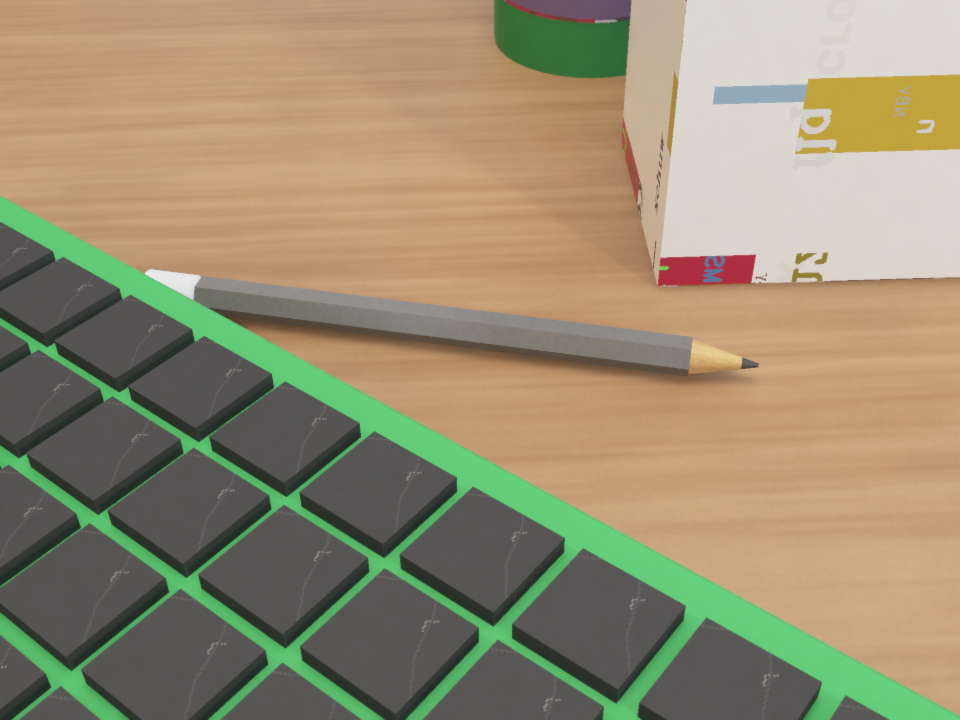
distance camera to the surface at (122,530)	0.17 meters
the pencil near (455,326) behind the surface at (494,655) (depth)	0.07 meters
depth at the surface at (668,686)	0.14 meters
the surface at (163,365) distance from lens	0.19 meters
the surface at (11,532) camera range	0.16 meters
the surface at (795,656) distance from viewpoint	0.15 meters
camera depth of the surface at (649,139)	0.24 meters
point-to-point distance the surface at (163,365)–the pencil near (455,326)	0.05 meters
